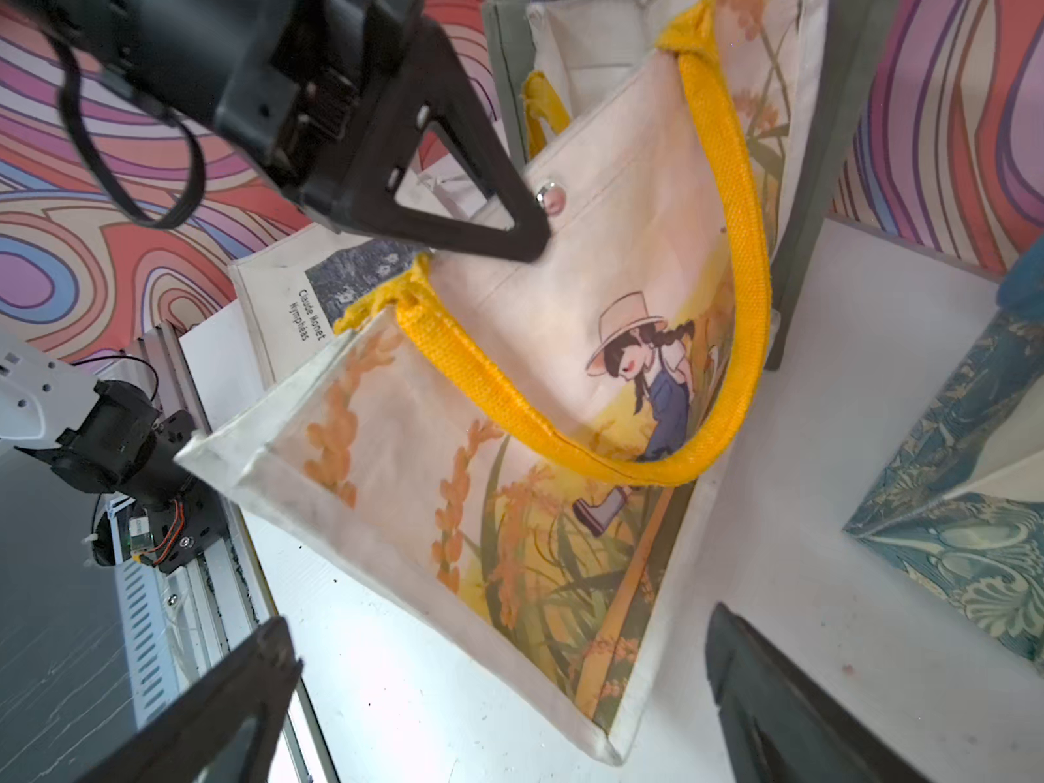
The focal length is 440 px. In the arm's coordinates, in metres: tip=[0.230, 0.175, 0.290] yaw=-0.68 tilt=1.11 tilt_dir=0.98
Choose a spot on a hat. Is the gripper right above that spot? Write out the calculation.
Hat: pixel (629, 315)
Spot straight below the gripper: (574, 710)
Gap right in the image ≈ 0.049 m
Gap up in the image ≈ 0.144 m
Image right, in the arm's axes = (cos(yaw), sin(yaw)) = (cos(-0.68), sin(-0.68)) = (0.778, -0.629)
Image up, in the arm's axes = (-sin(yaw), cos(yaw)) = (0.629, 0.778)
Move = gap right × image right + gap up × image up = 0.049 × (0.778, -0.629) + 0.144 × (0.629, 0.778) = (0.129, 0.081) m
Target = tip + move = (0.230, 0.175) + (0.129, 0.081) = (0.359, 0.256) m
Length of the move = √(0.129² + 0.081²) = 0.152 m
Lined up (within 0.02 m)? 0.152 ≥ 0.02, so no
